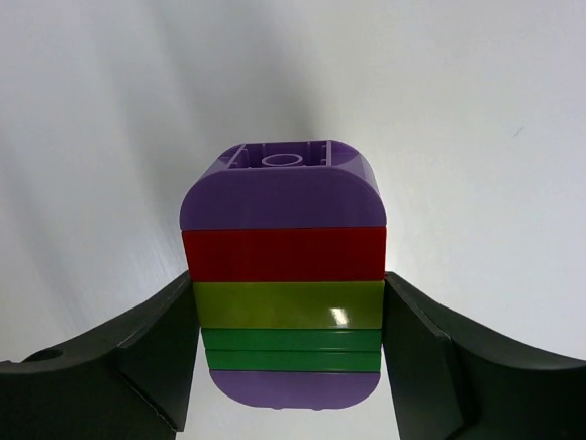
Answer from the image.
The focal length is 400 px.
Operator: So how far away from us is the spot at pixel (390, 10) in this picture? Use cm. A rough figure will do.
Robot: 24 cm.
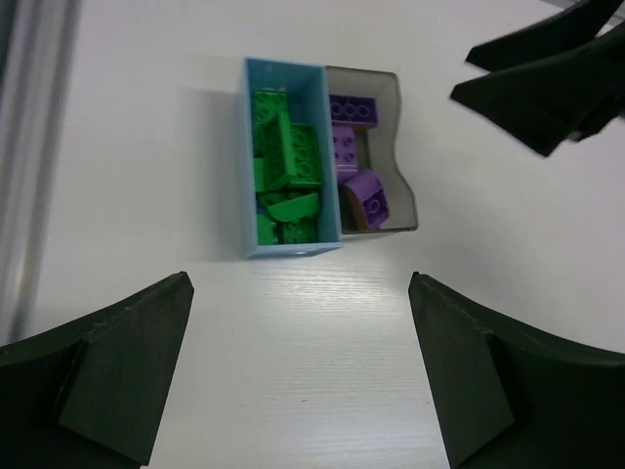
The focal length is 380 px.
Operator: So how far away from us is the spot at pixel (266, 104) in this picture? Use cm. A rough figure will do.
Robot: 37 cm.
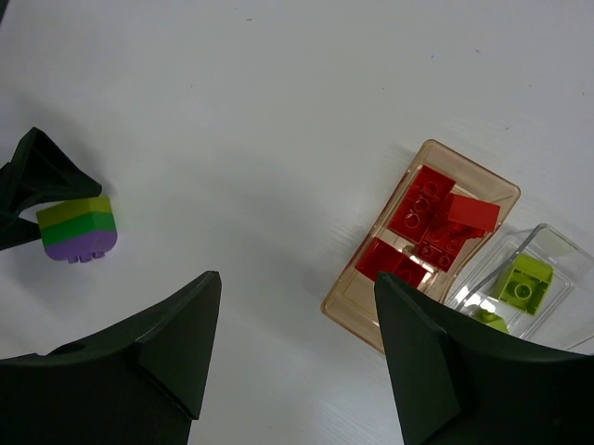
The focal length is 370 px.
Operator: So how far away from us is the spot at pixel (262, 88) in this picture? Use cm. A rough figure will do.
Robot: 37 cm.
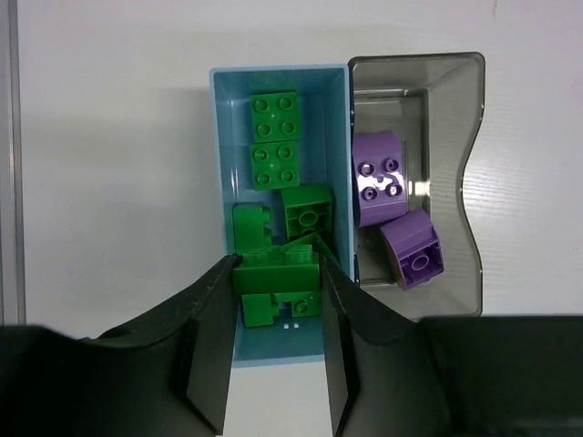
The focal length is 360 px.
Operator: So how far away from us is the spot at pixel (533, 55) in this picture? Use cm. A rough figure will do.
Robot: 27 cm.
